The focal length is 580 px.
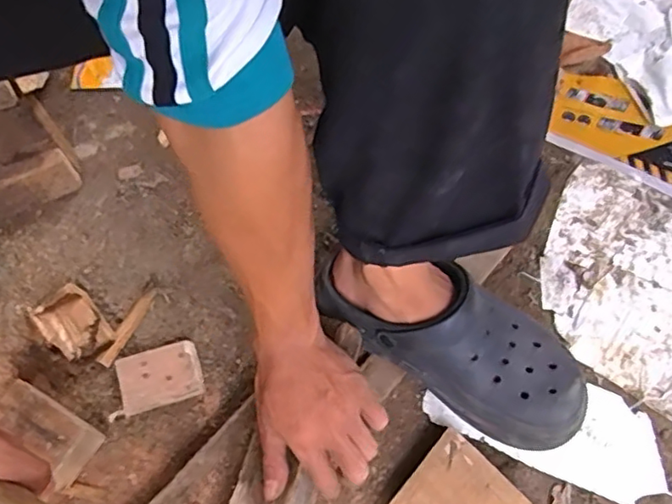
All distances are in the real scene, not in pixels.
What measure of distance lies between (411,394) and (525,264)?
0.203m

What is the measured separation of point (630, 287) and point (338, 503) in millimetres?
397

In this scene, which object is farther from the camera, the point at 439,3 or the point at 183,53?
the point at 439,3

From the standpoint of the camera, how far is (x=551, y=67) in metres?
0.306

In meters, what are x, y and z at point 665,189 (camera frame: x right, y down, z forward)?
(0.397, -0.075, 0.698)

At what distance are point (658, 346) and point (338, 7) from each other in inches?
21.08

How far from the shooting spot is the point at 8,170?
2.036ft

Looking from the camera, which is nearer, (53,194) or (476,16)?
(476,16)

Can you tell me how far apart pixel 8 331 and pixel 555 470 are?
0.592m

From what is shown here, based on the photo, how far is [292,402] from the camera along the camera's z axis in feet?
1.535

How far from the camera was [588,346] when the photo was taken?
0.621 m

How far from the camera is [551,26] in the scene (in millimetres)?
282

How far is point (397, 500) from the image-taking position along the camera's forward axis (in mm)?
561

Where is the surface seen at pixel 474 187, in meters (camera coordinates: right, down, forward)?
(0.092, -0.042, 0.384)

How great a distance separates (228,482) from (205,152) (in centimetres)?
35.7

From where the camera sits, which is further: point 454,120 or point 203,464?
point 203,464

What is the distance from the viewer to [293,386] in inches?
18.57

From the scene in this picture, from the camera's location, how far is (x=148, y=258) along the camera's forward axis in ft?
2.171

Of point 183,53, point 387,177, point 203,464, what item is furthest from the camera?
point 203,464

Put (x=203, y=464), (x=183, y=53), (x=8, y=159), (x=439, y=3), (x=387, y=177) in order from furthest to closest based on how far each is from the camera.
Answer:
(x=8, y=159), (x=203, y=464), (x=387, y=177), (x=439, y=3), (x=183, y=53)

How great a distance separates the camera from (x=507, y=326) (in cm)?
53.1

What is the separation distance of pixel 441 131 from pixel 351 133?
2.30 inches

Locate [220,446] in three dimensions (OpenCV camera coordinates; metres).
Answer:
(-0.110, 0.184, 0.549)
